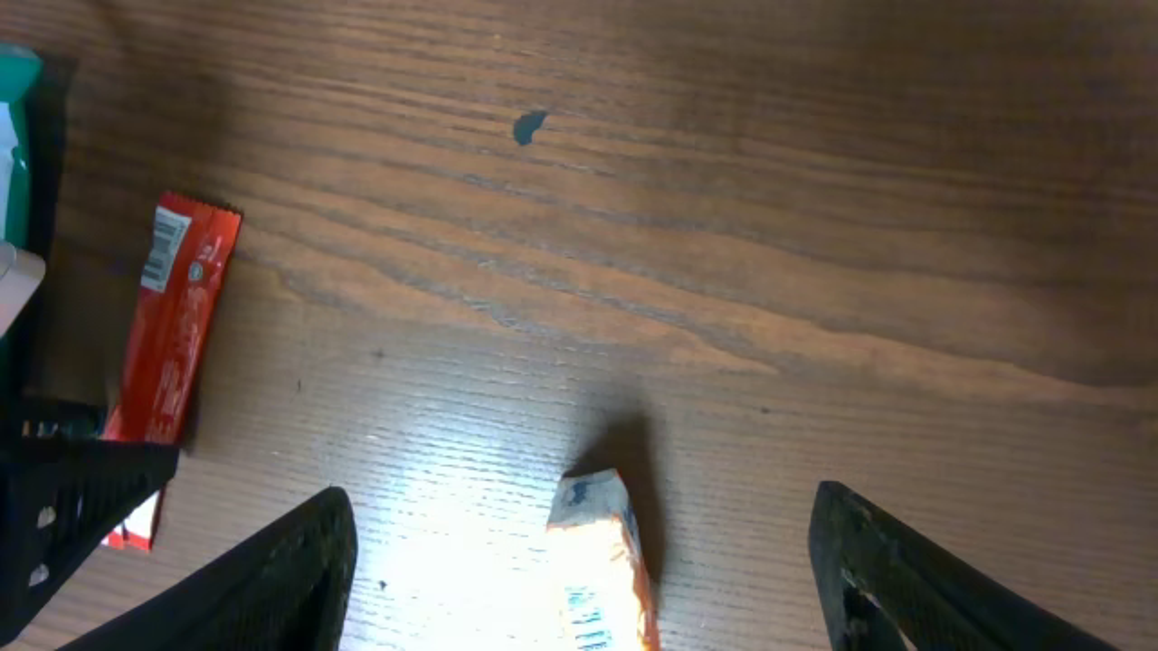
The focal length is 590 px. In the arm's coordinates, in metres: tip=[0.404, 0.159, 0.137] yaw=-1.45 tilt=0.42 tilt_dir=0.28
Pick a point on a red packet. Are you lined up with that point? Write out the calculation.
Red packet: pixel (194, 226)
Going straight down, the gripper lands at: (601, 403)
Offset right in the picture ≈ -0.172 m
Offset up in the picture ≈ 0.073 m
Picture right, in the arm's axes = (cos(yaw), sin(yaw)) = (cos(-1.45), sin(-1.45)) = (0.121, -0.993)
Picture up, in the arm's axes = (-sin(yaw), cos(yaw)) = (0.993, 0.121)
Move = offset right × picture right + offset up × picture up = -0.172 × (0.121, -0.993) + 0.073 × (0.993, 0.121) = (0.052, 0.180) m
Goal = tip + move = (0.404, 0.159) + (0.052, 0.180) = (0.456, 0.339) m
Distance to move = √(0.052² + 0.180²) = 0.187 m
Lined up (within 0.02 m)? 0.187 ≥ 0.02, so no
